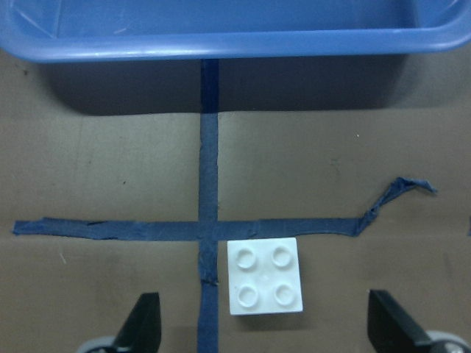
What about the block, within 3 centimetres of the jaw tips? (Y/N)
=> Y
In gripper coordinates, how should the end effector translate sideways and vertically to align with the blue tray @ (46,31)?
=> 12.4 centimetres left, 13.8 centimetres up
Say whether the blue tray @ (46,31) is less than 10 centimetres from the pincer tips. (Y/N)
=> N
